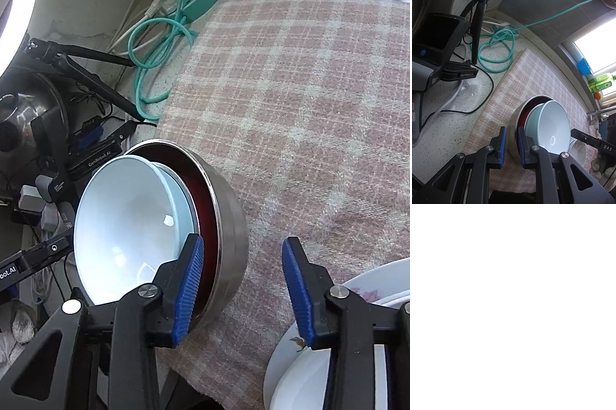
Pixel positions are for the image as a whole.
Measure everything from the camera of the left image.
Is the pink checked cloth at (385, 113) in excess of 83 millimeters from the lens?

yes

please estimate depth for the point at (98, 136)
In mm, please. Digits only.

428

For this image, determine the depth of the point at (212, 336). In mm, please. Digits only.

212

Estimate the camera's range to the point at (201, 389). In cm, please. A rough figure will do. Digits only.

21

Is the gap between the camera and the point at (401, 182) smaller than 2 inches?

no

